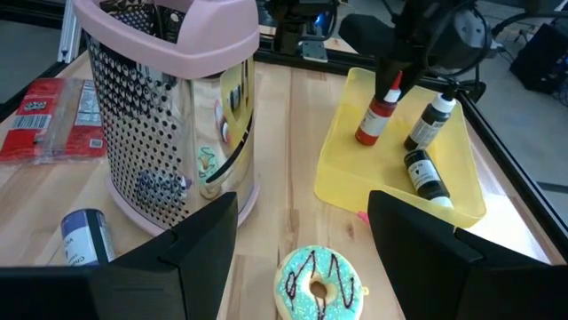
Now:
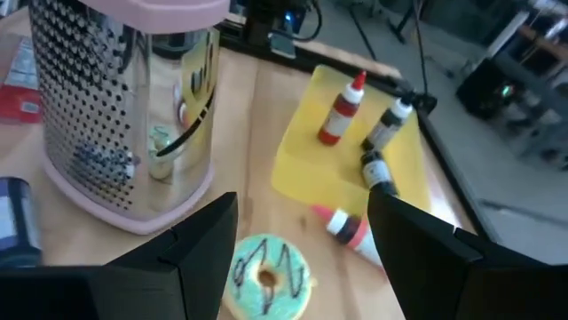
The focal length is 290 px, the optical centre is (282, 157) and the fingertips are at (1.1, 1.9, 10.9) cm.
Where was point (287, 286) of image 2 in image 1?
[339, 296]
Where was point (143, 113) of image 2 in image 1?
[190, 138]
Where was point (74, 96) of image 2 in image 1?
[134, 128]
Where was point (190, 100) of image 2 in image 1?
[230, 119]
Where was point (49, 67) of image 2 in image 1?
[110, 104]
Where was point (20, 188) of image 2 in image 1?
[97, 218]
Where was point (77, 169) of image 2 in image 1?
[139, 197]
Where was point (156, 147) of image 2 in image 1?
[204, 167]
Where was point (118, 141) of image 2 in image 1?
[171, 169]
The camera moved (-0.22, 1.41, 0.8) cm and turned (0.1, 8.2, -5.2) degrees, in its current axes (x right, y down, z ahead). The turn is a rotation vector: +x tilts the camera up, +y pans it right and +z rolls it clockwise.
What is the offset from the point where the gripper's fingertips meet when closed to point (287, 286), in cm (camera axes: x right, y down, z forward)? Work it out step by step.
In image 1: (339, 296)
Lens distortion: small, but the shift is too small to rely on once the turn is undone
Depth ≈ 24.7 cm
Right of the camera = (x - centre x) × depth / focal length = (287 - 282) × 24.7 / 290 = 0.4 cm
Down from the camera = (y - centre y) × depth / focal length = (286 - 157) × 24.7 / 290 = 11.0 cm
Offset = (right, down, depth) - fingertips = (0.4, 11.0, 24.7) - (1.1, 1.9, 10.9) = (-0.7, 9.1, 13.8) cm
If I closed now, would that point be between the fingertips? no
